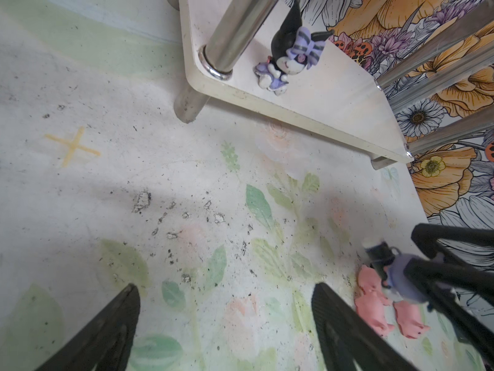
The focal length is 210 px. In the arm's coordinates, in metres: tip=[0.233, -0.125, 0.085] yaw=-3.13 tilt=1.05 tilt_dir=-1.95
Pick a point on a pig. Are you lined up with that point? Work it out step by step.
Pig: at (409, 320)
Going straight down, the gripper lands at: (168, 296)
Offset right in the image ≈ 0.352 m
Offset up in the image ≈ -0.034 m
Image right, in the arm's axes = (cos(yaw), sin(yaw)) = (cos(-3.13), sin(-3.13)) = (-1.000, -0.012)
Image up, in the arm's axes = (-sin(yaw), cos(yaw)) = (0.012, -1.000)
Move = offset right × image right + offset up × image up = 0.352 × (-1.000, -0.012) + (-0.034) × (0.012, -1.000) = (-0.352, 0.030) m
New position = tip + move = (0.233, -0.125) + (-0.352, 0.030) = (-0.119, -0.095) m
Distance to move = √((-0.352)² + 0.030²) = 0.353 m
Lined up (within 0.02 m)? 0.353 ≥ 0.02, so no
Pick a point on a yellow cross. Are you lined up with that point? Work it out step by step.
Yellow cross: at (73, 144)
Going straight down, the gripper lands at: (168, 296)
Offset right in the image ≈ -0.082 m
Offset up in the image ≈ 0.092 m
Image right, in the arm's axes = (cos(yaw), sin(yaw)) = (cos(-3.13), sin(-3.13)) = (-1.000, -0.012)
Image up, in the arm's axes = (-sin(yaw), cos(yaw)) = (0.012, -1.000)
Move = offset right × image right + offset up × image up = -0.082 × (-1.000, -0.012) + 0.092 × (0.012, -1.000) = (0.083, -0.091) m
New position = tip + move = (0.233, -0.125) + (0.083, -0.091) = (0.316, -0.216) m
Distance to move = √(0.083² + (-0.091)²) = 0.123 m
Lined up (within 0.02 m)? 0.123 ≥ 0.02, so no
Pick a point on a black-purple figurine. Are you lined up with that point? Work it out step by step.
Black-purple figurine: at (295, 47)
Going straight down, the gripper lands at: (168, 296)
Offset right in the image ≈ 0.040 m
Offset up in the image ≈ 0.156 m
Image right, in the arm's axes = (cos(yaw), sin(yaw)) = (cos(-3.13), sin(-3.13)) = (-1.000, -0.012)
Image up, in the arm's axes = (-sin(yaw), cos(yaw)) = (0.012, -1.000)
Move = offset right × image right + offset up × image up = 0.040 × (-1.000, -0.012) + 0.156 × (0.012, -1.000) = (-0.038, -0.156) m
New position = tip + move = (0.233, -0.125) + (-0.038, -0.156) = (0.195, -0.281) m
Distance to move = √((-0.038)² + (-0.156)²) = 0.161 m
Lined up (within 0.02 m)? 0.161 ≥ 0.02, so no
